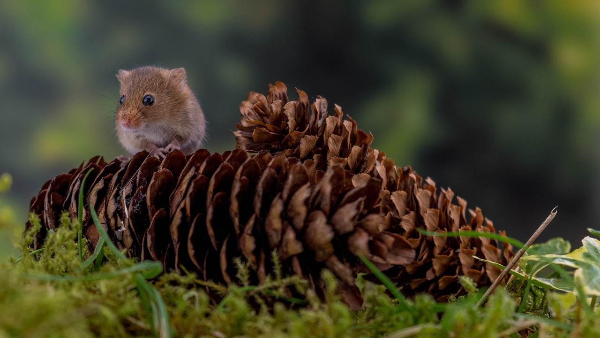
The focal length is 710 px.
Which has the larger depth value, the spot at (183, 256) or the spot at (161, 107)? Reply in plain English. The spot at (161, 107) is farther.
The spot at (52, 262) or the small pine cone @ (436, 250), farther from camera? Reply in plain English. The small pine cone @ (436, 250), by depth.
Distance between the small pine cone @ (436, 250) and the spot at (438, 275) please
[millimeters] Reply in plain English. About 7 mm, straight-line.
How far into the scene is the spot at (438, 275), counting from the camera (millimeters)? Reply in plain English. Roughly 184 mm from the viewpoint.
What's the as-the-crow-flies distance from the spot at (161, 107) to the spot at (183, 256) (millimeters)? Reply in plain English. Looks like 106 mm.
